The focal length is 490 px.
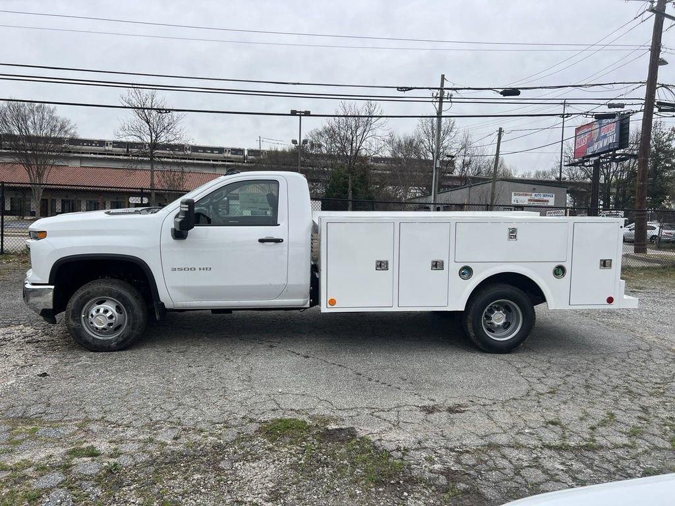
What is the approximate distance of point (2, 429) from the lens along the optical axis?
152 inches

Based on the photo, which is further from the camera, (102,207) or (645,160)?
(102,207)

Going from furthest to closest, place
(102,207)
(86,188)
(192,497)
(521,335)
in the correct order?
1. (102,207)
2. (86,188)
3. (521,335)
4. (192,497)

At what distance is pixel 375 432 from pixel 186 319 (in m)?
4.35

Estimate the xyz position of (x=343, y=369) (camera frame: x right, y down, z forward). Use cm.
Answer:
(6, 129, 537)

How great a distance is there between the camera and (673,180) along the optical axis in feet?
137

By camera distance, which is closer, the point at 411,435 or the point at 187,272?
the point at 411,435

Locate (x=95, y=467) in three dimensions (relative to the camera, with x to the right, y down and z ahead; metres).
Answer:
(-1.65, 1.46, 3.31)

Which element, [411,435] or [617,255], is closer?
[411,435]

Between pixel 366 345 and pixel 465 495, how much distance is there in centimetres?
323

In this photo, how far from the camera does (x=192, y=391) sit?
15.3ft

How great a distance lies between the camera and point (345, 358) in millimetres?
5746

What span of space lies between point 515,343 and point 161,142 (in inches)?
1339

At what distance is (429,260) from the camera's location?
5766 millimetres

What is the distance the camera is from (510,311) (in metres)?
6.06

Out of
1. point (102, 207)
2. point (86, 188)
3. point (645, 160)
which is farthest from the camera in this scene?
point (102, 207)

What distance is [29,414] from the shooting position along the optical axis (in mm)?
4141

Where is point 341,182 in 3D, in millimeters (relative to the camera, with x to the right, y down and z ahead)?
(309, -5065, 35125)

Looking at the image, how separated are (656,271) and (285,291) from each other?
47.3ft

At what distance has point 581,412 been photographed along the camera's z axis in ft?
14.5

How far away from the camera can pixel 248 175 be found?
5879 mm

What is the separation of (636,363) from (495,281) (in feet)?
6.36

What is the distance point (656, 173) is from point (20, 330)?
5353 cm
